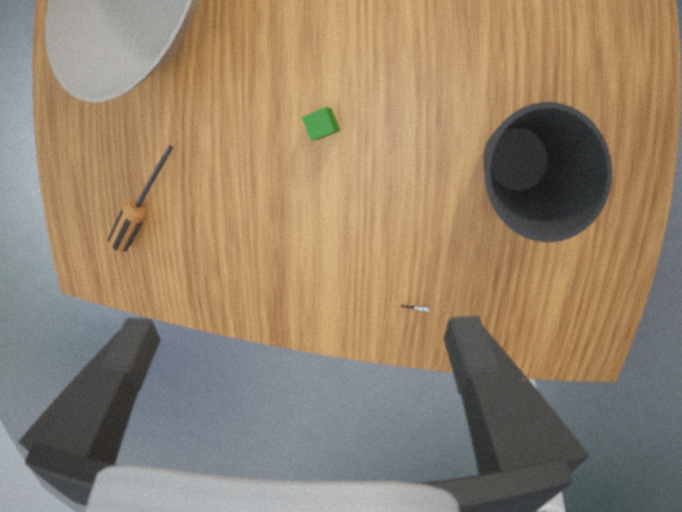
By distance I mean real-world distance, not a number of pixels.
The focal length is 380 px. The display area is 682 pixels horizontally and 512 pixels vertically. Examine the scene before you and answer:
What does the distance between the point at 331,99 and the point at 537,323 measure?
22.4 centimetres

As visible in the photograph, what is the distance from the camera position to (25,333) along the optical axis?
1912 millimetres

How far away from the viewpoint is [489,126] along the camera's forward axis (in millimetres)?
224

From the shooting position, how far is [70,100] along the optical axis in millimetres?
292

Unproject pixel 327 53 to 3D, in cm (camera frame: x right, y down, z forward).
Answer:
(-0.8, -13.8, 23.1)

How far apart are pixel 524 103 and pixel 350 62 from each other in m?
0.119

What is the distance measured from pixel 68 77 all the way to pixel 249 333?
281mm

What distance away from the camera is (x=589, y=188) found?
0.165m

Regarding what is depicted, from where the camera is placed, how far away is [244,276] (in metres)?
0.307

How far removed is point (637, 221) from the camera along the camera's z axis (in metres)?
0.215

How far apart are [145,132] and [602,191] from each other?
334 millimetres

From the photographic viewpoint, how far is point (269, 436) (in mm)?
1525

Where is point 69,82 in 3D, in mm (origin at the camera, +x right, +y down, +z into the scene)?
(-223, -144, 231)

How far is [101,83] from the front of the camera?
0.796 ft

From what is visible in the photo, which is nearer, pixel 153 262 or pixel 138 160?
pixel 138 160

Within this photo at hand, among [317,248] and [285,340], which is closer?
[317,248]

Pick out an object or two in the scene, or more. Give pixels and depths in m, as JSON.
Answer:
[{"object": "bolt", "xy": [416, 307], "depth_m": 0.275}, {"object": "cup", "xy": [547, 171], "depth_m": 0.216}, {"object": "screwdriver", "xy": [134, 214], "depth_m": 0.290}, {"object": "bowl", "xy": [121, 12], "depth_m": 0.246}, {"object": "cube", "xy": [320, 123], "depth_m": 0.233}]

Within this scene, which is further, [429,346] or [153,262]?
[153,262]
